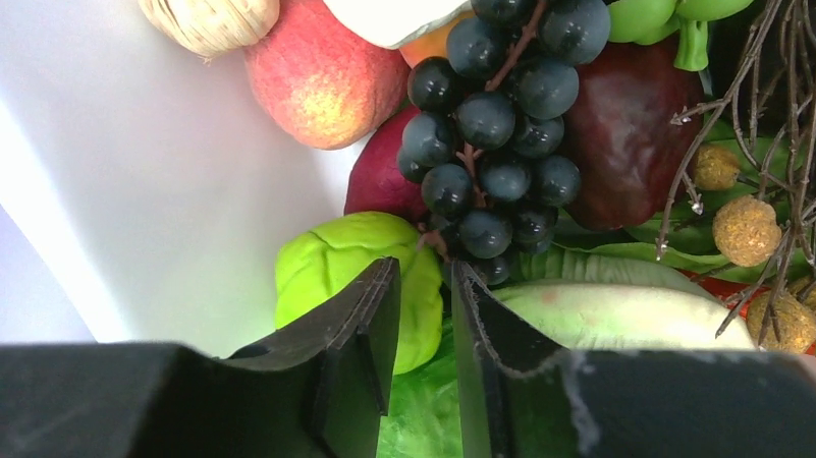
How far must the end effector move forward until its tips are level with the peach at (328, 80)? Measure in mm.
65 millimeters
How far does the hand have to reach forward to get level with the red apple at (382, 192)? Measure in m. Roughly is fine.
0.05 meters
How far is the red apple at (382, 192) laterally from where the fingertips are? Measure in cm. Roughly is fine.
2 centimeters to the left
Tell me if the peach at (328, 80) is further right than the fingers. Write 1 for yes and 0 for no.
0
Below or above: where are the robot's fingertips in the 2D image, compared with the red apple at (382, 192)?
below
